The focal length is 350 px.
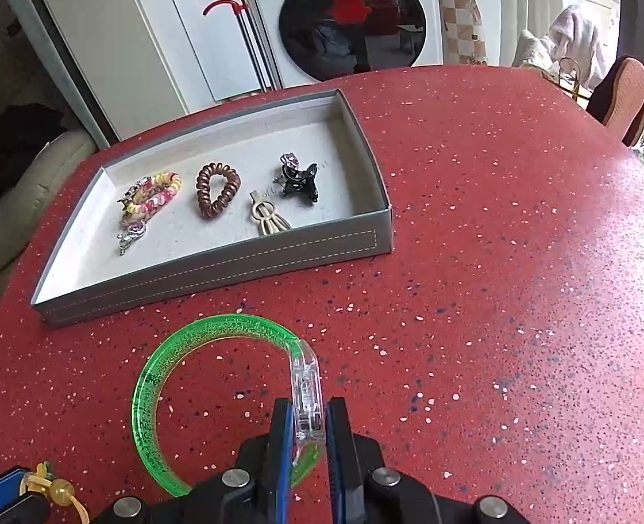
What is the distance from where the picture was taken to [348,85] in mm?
431

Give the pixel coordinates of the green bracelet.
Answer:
[178, 364]

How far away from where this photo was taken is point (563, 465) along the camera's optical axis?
0.121 meters

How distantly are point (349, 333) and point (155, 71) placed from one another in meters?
1.005

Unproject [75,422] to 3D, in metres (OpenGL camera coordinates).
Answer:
(-0.173, -0.104, -0.183)

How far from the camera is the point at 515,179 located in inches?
10.15

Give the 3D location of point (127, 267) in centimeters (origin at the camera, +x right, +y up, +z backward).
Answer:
(-16.4, 0.0, -26.8)

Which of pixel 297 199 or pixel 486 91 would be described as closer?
pixel 297 199

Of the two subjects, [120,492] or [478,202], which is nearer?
[120,492]

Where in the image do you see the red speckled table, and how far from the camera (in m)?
(516, 285), 0.194 m

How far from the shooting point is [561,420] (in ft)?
0.448

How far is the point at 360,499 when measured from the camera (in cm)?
6.4

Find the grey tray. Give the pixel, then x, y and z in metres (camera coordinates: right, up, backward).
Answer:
[224, 279], at (-0.064, -0.010, -0.227)

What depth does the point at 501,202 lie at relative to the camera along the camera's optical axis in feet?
0.795

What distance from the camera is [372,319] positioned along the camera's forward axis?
197 mm

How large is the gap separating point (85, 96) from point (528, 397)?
4.095 ft

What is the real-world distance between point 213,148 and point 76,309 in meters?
0.226

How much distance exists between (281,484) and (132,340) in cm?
19.5

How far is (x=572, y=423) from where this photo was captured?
13.4cm

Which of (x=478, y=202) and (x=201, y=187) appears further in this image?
(x=201, y=187)

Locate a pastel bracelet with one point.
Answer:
(152,195)
